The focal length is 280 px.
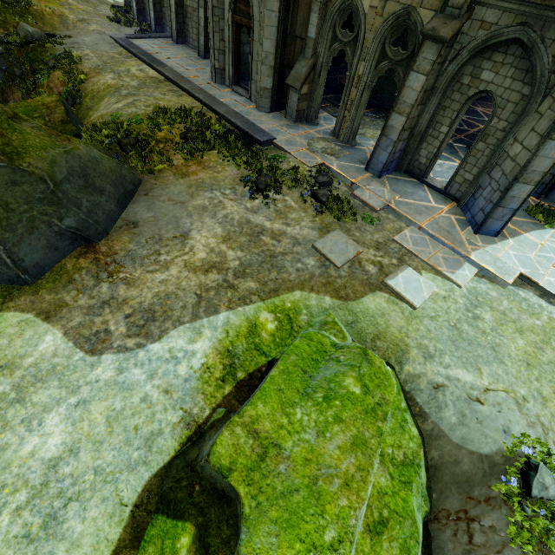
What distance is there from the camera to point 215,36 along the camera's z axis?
42.5 ft

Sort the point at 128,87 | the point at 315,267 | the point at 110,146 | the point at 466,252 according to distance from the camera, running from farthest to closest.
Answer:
the point at 128,87
the point at 110,146
the point at 466,252
the point at 315,267

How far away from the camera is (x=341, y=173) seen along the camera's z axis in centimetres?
1020

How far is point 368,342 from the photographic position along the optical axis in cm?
614

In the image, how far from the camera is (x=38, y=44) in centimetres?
1441

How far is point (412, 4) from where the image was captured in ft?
25.9

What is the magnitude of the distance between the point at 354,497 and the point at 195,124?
12.1 metres

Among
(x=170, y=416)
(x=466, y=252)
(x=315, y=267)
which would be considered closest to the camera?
(x=170, y=416)

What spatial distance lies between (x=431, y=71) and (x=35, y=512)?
12344 millimetres

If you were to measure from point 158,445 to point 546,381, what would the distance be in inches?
307

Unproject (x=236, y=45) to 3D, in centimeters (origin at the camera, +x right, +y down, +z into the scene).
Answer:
(-190, -1070, 1280)

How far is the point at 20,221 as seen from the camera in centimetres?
573

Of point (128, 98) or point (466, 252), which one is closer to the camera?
point (466, 252)

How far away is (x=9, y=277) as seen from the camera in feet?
19.3

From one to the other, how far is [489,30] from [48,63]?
19.0 m

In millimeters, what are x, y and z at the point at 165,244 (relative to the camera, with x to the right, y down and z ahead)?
(-2958, -879, 7309)

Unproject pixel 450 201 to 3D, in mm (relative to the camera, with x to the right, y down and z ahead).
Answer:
(5932, -2602, 9516)

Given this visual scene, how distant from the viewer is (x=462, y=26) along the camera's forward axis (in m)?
7.22

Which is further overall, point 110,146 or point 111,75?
point 111,75

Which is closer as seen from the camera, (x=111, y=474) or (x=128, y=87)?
(x=111, y=474)

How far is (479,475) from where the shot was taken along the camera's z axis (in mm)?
5062

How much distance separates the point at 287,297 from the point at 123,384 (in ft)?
12.3

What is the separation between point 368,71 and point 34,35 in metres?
17.3
